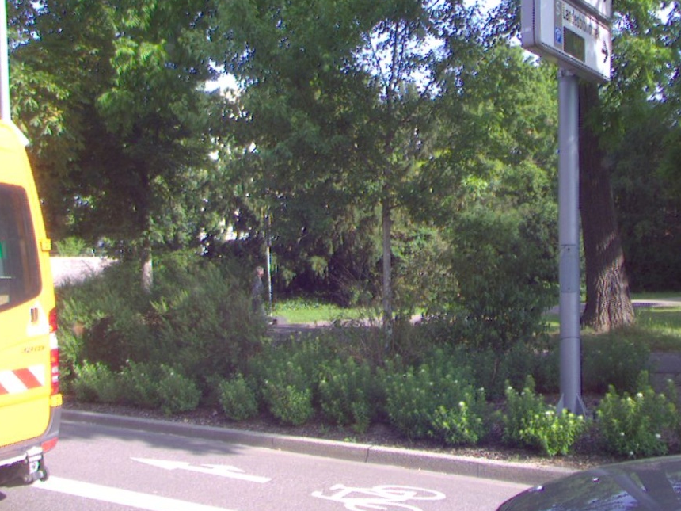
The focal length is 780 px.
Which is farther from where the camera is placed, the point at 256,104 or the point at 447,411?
the point at 256,104

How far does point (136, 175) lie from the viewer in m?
23.2

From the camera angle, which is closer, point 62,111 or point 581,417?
point 581,417

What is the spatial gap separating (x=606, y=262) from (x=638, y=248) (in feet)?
77.5

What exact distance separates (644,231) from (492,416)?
33331 mm

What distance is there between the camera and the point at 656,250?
37.8 metres

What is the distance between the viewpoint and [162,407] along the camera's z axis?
8.71 metres

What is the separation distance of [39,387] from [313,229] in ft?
15.9

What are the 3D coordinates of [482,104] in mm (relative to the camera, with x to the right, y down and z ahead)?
(1974, -2015, 11000)

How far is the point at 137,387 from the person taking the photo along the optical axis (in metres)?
8.62

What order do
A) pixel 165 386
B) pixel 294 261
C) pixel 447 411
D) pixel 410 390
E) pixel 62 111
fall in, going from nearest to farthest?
pixel 447 411 < pixel 410 390 < pixel 165 386 < pixel 62 111 < pixel 294 261

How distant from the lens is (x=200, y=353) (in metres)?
8.64

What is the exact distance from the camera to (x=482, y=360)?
8.99 metres

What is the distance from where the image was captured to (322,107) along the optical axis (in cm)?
971

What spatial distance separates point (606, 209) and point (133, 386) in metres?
10.5

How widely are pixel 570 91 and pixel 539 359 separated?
2.98 metres

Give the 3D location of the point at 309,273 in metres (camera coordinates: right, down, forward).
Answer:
(-1.25, 0.71, 30.95)

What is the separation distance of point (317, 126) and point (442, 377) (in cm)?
354

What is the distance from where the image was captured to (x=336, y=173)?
31.4 feet

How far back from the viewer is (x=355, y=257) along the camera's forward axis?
27.8m

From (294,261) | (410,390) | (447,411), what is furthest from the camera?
(294,261)

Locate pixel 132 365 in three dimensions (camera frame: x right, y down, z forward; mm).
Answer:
(-2360, 1199, 8703)

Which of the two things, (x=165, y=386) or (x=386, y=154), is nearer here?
(x=165, y=386)
